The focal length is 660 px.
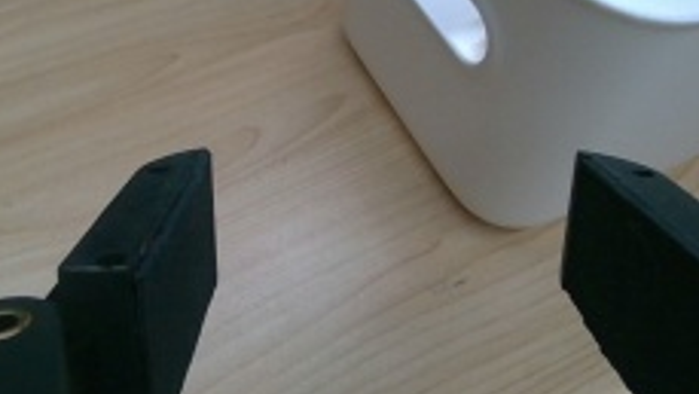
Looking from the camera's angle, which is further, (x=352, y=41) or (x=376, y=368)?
(x=352, y=41)

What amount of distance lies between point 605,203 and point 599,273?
0.033 ft

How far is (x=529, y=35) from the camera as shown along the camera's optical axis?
21.4 centimetres

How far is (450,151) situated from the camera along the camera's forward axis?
296 mm

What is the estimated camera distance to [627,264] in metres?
0.088

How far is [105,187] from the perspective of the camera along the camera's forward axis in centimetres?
30.2

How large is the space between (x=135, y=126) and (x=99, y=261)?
0.265 m

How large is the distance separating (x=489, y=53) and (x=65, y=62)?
0.730 ft

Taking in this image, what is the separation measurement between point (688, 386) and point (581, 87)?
0.523 ft

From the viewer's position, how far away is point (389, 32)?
0.301m

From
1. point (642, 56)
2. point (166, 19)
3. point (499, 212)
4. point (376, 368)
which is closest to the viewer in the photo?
point (642, 56)

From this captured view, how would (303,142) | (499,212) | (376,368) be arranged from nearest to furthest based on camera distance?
(376,368)
(499,212)
(303,142)

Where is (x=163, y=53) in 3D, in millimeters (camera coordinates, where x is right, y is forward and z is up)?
(-100, 347, 77)

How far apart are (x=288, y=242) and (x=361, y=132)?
7.3 cm

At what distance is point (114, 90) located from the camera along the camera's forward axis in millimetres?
330

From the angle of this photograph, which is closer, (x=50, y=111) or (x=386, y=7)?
(x=386, y=7)

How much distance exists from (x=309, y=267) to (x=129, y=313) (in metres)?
0.226

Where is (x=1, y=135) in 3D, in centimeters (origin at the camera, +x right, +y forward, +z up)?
(-16.7, 30.8, 2.9)

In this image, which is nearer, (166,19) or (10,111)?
(10,111)

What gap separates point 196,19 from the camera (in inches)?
14.23

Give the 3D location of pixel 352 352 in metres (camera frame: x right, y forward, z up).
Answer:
(0.001, 0.279, -0.064)

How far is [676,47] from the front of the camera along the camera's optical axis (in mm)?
207

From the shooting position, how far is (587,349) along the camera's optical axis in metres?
0.293
